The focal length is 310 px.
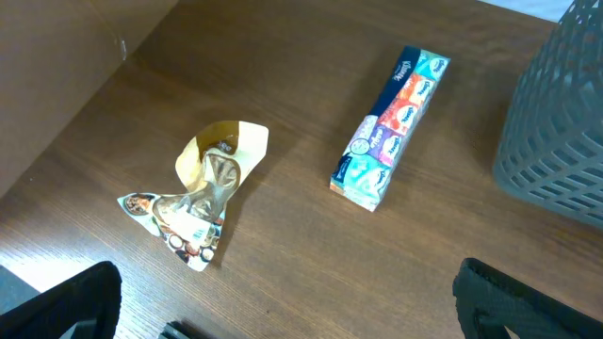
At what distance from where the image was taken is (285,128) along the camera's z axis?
501 millimetres

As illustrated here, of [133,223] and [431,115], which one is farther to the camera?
[431,115]

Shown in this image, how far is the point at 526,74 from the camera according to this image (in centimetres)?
45.0

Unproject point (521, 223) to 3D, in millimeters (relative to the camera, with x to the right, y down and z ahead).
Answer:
(308, 75, 426)

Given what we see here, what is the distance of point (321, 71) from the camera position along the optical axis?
54.1 cm

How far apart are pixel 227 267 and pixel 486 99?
19.23 inches

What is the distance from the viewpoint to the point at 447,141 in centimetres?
47.9

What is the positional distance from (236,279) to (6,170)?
1.318 ft

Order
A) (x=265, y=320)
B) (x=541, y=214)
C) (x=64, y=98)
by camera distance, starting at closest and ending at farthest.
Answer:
(x=265, y=320), (x=541, y=214), (x=64, y=98)

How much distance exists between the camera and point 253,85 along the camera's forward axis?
1.763 ft

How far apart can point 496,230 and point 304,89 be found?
36.3 centimetres

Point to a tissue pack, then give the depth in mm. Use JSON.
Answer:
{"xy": [391, 127], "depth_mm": 428}

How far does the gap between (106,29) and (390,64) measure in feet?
1.618

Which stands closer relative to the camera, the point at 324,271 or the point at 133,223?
the point at 324,271

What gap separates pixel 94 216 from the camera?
0.460 meters

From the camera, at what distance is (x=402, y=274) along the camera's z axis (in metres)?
0.409

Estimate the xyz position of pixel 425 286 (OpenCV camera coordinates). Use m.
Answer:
(0.162, 0.154, 0.402)

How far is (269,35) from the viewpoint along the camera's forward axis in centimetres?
57.9
